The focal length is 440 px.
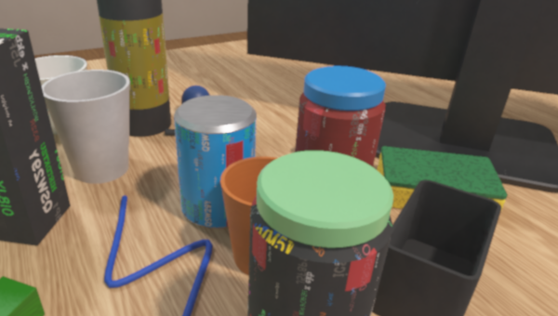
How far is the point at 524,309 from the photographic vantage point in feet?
1.183

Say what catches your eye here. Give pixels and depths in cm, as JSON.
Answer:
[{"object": "can", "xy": [209, 151], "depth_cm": 36.8}, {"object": "jar", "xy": [314, 268], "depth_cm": 20.7}, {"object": "bin", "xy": [441, 240], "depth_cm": 40.5}, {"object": "cup", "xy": [91, 122], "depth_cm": 42.1}]

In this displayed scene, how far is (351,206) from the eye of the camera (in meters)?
0.210

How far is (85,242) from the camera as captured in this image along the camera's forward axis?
388mm

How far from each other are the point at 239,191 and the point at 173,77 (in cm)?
44.1

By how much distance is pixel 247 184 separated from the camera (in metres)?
0.378

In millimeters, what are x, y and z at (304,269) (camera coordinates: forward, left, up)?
(209, -12, -53)

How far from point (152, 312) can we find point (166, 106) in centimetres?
31.3

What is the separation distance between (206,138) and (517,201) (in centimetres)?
34.0

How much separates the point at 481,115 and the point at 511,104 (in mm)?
212

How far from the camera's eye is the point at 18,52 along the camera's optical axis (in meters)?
0.329

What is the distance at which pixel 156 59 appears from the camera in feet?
1.732

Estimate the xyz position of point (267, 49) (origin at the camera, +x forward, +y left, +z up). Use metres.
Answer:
(0.606, 0.017, 0.149)

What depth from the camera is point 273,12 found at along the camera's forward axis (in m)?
0.579

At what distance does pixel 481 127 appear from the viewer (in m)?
0.548
